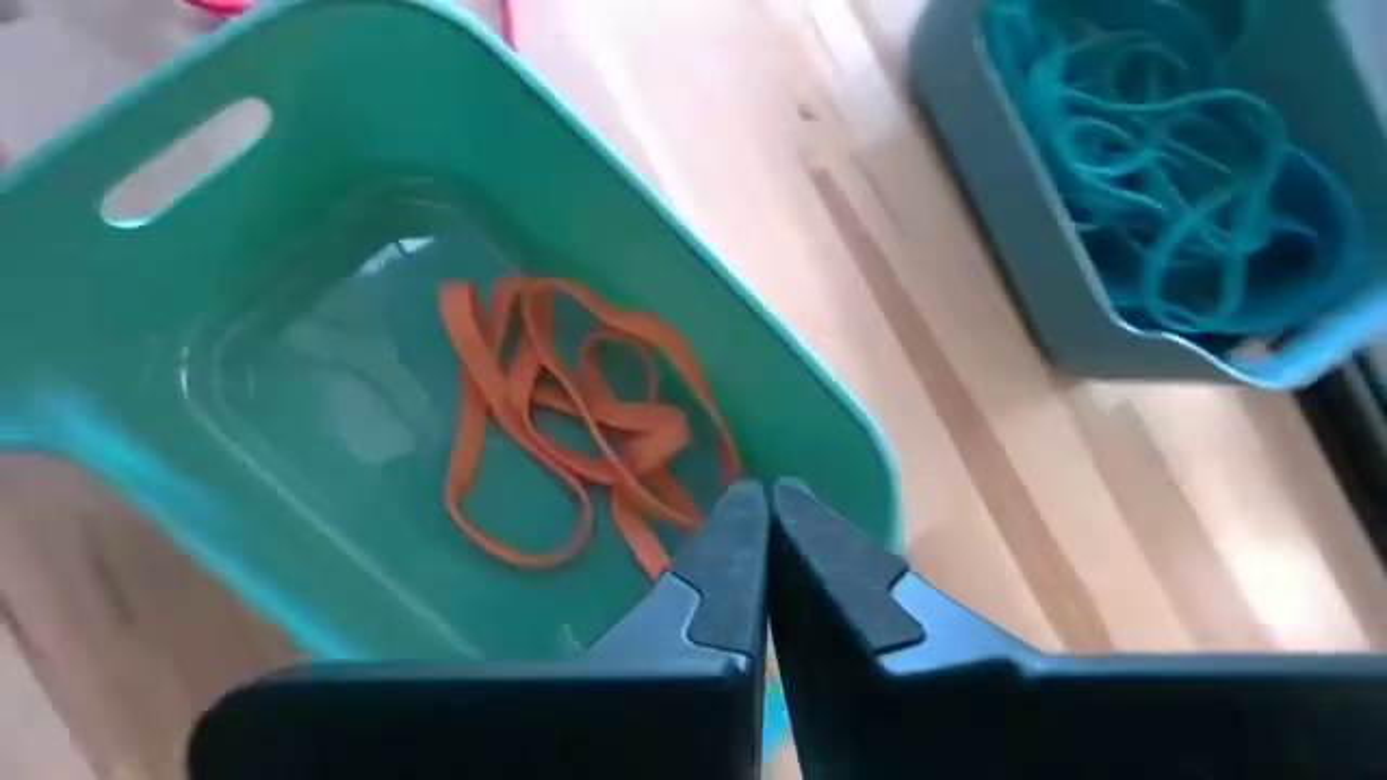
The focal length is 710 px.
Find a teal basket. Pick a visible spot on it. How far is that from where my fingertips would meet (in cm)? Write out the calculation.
Where the fingertips would meet: pixel (775, 509), depth: about 10.9 cm
Teal basket: pixel (415, 456), depth: about 16.9 cm
Ahead = object depth - fingertip depth = 16.9 - 10.9 = 6.0 cm
Right of the fingertips: about -8.1 cm
Down from the fingertips: about -0.3 cm
Straight-line distance = sqrt(ahead^2 + right^2 + down^2) = sqrt(6.0^2 + (-8.1)^2 + (-0.3)^2) = 10.1 cm
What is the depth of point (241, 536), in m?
0.155
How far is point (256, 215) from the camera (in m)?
0.158
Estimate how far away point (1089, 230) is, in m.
0.210
